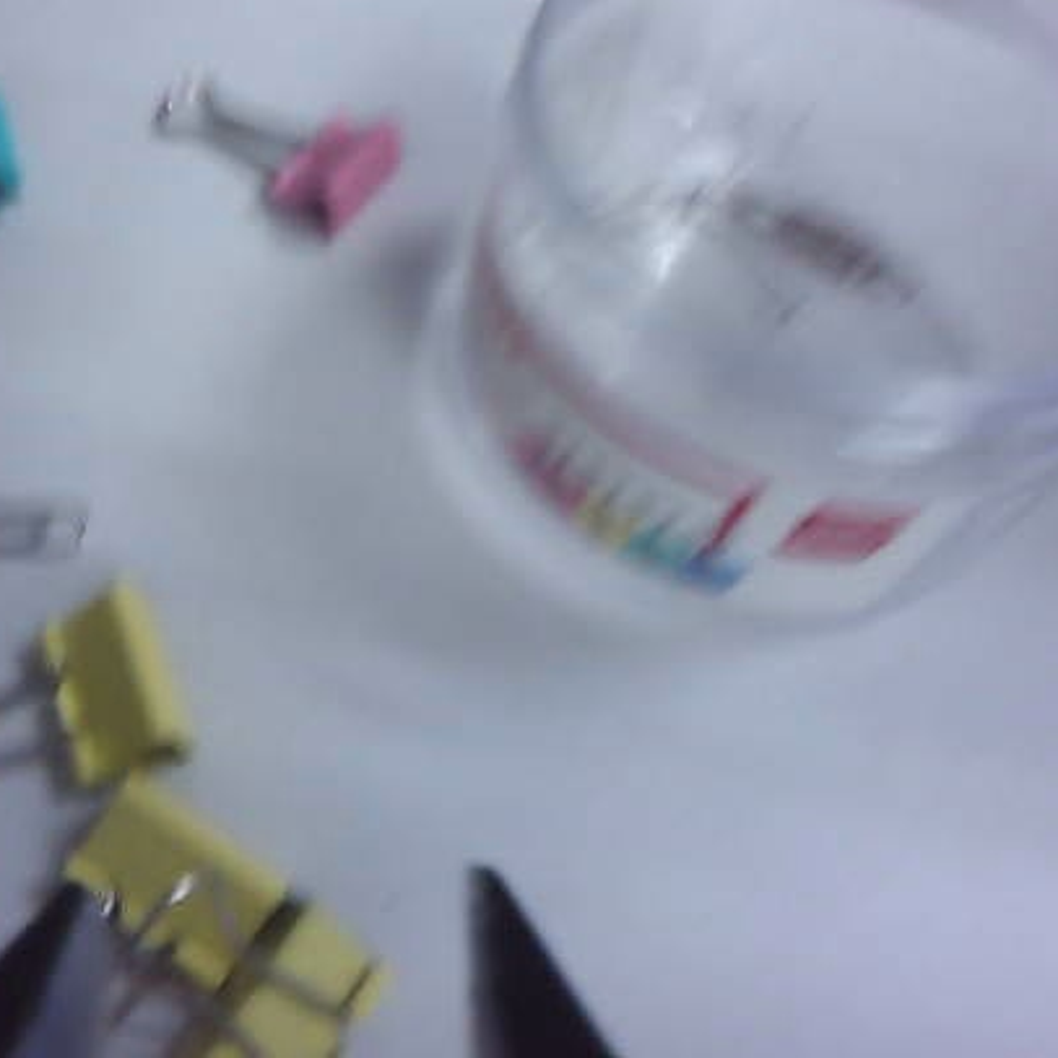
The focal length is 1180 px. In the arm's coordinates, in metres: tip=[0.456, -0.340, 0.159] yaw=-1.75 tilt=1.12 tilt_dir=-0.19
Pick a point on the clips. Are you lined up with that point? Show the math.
Clips: pixel (159, 786)
Where the gripper would land if lowered vertically: (311, 1040)
Offset right in the picture ≈ -0.024 m
Offset up in the picture ≈ 0.032 m
Picture right, in the arm's axes = (cos(yaw), sin(yaw)) = (cos(-1.75), sin(-1.75)) = (-0.178, -0.984)
Picture up, in the arm's axes = (-sin(yaw), cos(yaw)) = (0.984, -0.178)
Move = offset right * picture right + offset up * picture up = -0.024 * (-0.178, -0.984) + 0.032 * (0.984, -0.178) = (0.036, 0.018) m
New position = tip + move = (0.456, -0.340) + (0.036, 0.018) = (0.492, -0.322) m
Distance to move = sqrt(0.036^2 + 0.018^2) = 0.040 m
Lined up (within 0.02 m)? 0.040 >= 0.02, so no
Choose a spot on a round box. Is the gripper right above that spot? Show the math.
Round box: pixel (796, 279)
Where the gripper would land if lowered vertically: (311, 1040)
Offset right in the picture ≈ 0.086 m
Offset up in the picture ≈ 0.136 m
Picture right, in the arm's axes = (cos(yaw), sin(yaw)) = (cos(-1.75), sin(-1.75)) = (-0.178, -0.984)
Picture up, in the arm's axes = (-sin(yaw), cos(yaw)) = (0.984, -0.178)
Move = offset right * picture right + offset up * picture up = 0.086 * (-0.178, -0.984) + 0.136 * (0.984, -0.178) = (0.119, -0.109) m
New position = tip + move = (0.456, -0.340) + (0.119, -0.109) = (0.575, -0.449) m
Distance to move = sqrt(0.119^2 + (-0.109)^2) = 0.161 m
Lined up (within 0.02 m)? 0.161 >= 0.02, so no
